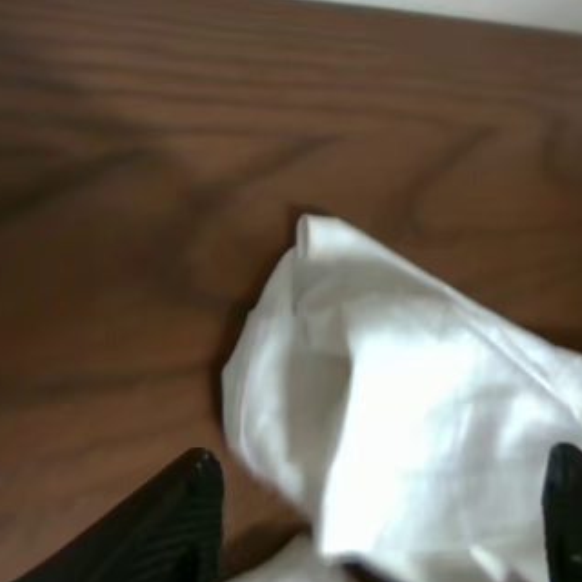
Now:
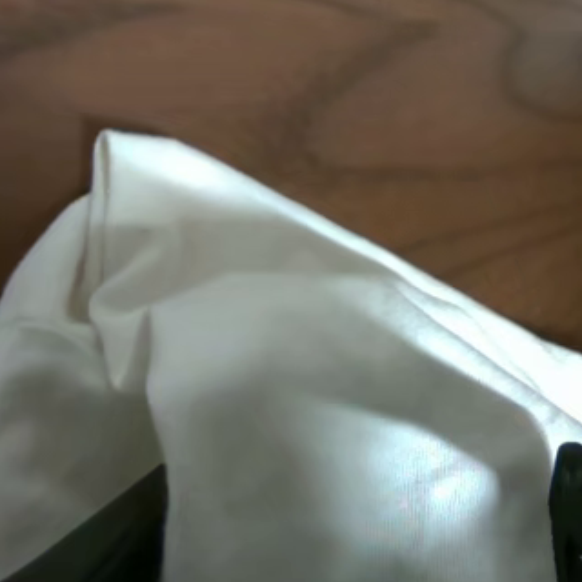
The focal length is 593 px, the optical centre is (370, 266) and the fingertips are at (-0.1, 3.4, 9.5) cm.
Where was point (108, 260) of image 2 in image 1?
[305, 283]
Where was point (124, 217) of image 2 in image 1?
[313, 260]
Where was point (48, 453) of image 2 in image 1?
[287, 383]
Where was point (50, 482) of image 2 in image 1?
[288, 398]
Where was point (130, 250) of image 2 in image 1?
[316, 278]
